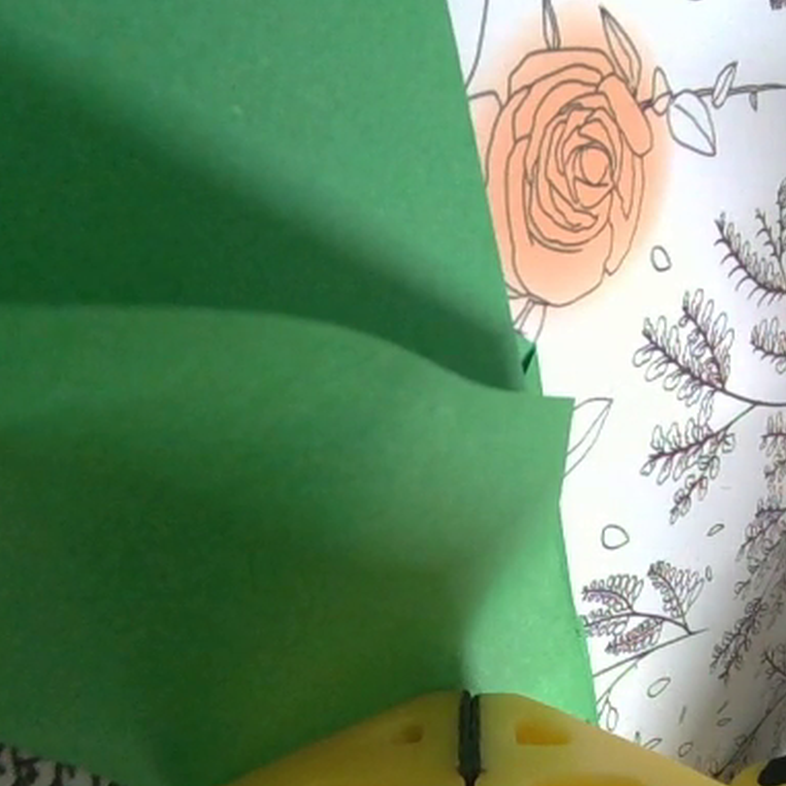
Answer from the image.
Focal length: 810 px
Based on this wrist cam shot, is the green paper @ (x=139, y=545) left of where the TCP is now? Yes
